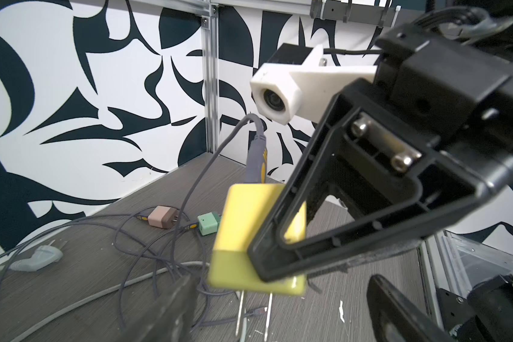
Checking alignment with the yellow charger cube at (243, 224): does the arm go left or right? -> left
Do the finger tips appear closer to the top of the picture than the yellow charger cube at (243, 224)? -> no
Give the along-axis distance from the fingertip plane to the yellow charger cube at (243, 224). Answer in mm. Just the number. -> 17
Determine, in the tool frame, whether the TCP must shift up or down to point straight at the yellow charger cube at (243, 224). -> up
